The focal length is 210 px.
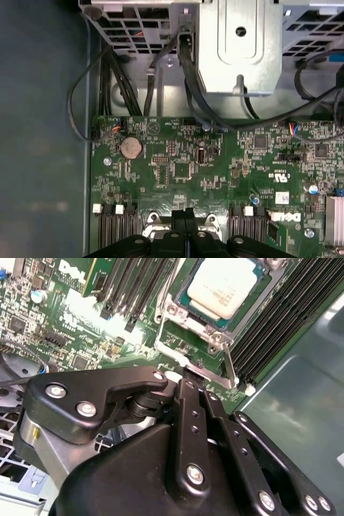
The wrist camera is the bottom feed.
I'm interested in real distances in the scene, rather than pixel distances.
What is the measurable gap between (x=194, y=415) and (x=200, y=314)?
107 mm

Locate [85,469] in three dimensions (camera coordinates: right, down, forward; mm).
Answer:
(-23, 22, 56)

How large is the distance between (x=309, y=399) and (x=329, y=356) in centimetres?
3.7

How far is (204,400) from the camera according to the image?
12.3 centimetres

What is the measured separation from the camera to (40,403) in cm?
6.5

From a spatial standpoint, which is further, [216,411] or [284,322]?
[284,322]

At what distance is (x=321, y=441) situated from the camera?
13.9 cm

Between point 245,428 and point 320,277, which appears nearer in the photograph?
point 245,428

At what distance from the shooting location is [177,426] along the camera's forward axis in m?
0.08

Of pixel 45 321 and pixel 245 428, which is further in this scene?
pixel 45 321

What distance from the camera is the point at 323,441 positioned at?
13.7cm

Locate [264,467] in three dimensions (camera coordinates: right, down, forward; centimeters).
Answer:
(4.5, 4.0, 10.2)

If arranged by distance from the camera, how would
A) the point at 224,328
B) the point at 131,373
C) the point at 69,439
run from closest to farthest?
the point at 69,439
the point at 131,373
the point at 224,328

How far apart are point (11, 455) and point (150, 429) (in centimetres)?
17.4

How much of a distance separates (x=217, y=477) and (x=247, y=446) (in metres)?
0.02

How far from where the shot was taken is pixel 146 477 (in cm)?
6.2

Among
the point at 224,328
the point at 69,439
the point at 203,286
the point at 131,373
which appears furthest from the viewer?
the point at 224,328

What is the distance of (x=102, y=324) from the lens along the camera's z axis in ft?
0.60

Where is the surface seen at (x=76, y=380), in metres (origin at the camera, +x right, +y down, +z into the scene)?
(-0.036, -0.002, 0.080)

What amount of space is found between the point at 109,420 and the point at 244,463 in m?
0.06

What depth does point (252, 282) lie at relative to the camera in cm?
16.1

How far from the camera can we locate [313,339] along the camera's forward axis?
0.594 feet

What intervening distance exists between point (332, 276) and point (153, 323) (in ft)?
0.48
